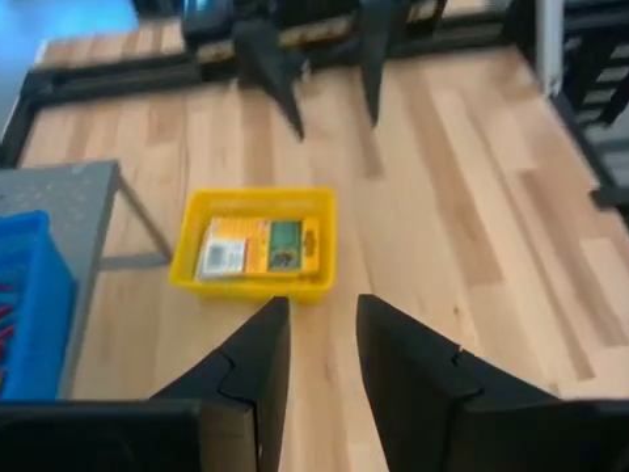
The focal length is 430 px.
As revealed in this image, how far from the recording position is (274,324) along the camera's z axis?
0.278 ft

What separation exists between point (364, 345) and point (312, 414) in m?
0.306

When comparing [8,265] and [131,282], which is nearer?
[8,265]

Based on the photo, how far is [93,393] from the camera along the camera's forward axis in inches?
15.30

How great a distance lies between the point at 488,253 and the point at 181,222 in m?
0.344

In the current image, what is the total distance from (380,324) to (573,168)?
52.0cm

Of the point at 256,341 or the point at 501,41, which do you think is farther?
the point at 501,41

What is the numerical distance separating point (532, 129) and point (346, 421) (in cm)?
42.4

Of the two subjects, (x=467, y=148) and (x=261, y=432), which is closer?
(x=261, y=432)

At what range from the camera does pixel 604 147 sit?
1.651 m

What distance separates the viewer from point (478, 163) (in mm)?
522

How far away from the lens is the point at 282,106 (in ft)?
0.926

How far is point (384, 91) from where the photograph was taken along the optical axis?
606 millimetres

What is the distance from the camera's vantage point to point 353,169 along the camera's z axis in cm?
52.9

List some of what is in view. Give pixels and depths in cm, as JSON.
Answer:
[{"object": "yellow-and-green cardboard crayon box", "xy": [250, 247], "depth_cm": 43.1}]

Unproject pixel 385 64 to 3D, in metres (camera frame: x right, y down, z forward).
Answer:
(0.105, -0.254, 0.638)

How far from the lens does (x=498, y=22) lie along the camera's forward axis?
2.111 feet

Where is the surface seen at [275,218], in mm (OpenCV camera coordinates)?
(-42, -19, 456)
